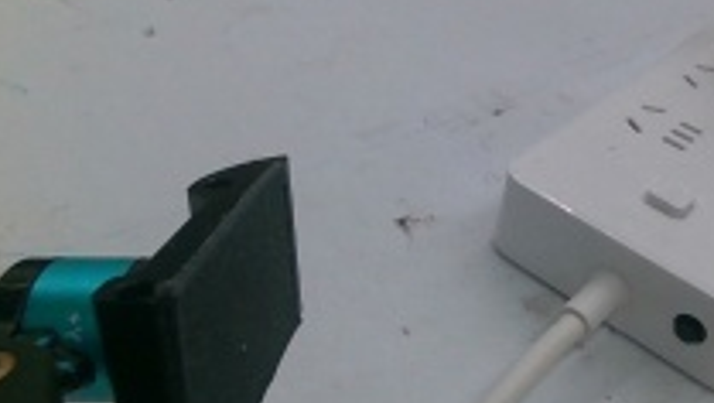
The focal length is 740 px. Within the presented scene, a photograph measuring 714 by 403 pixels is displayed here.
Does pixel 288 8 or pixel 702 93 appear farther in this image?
pixel 288 8

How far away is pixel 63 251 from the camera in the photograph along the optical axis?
0.729ft

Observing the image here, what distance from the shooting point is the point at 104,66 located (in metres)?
0.301

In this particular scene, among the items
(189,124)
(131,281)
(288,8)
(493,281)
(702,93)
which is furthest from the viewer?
(288,8)

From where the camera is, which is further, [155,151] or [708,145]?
[155,151]

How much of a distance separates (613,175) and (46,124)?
19.0 cm

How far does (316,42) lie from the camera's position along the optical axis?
0.323 meters

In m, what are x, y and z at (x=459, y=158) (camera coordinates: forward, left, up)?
(0.261, -0.037, 0.015)

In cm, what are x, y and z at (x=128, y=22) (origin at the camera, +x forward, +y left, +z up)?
(33.0, 9.5, 7.6)

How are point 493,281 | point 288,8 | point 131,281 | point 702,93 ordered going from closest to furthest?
point 131,281 < point 493,281 < point 702,93 < point 288,8

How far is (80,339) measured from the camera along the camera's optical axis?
84 millimetres

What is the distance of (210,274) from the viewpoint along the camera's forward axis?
82 millimetres

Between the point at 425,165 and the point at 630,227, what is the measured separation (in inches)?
3.43

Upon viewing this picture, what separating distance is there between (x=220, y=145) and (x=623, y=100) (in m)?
0.138

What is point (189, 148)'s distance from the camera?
0.262 meters

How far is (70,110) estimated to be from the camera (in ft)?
0.909

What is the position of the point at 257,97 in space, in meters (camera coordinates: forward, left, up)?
(0.288, 0.036, 0.039)

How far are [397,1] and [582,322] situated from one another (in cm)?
22.3

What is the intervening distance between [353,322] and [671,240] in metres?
0.087

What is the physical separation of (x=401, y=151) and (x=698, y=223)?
0.356ft

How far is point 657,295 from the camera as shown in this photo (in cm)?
18.1

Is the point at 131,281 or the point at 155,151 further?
the point at 155,151

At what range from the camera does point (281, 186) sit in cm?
10.4
